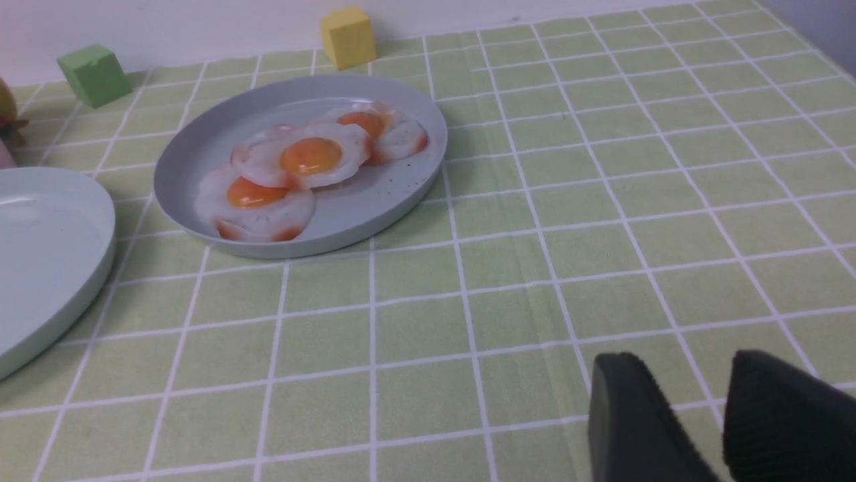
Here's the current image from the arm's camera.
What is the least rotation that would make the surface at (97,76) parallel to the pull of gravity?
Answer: ~1 deg
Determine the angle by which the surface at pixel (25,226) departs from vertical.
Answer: ~88 deg
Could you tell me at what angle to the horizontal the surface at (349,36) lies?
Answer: ~89 deg
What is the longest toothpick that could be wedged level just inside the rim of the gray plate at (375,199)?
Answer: ~18.0 cm
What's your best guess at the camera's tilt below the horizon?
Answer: ~42 deg
